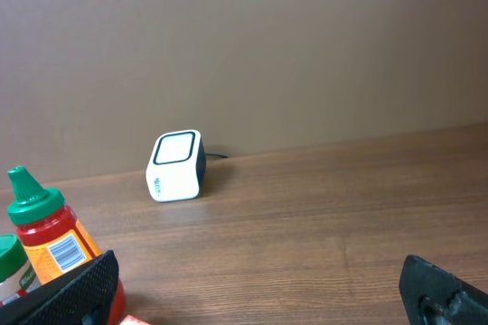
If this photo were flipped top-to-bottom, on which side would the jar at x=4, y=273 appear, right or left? left
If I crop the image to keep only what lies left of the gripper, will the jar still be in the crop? yes
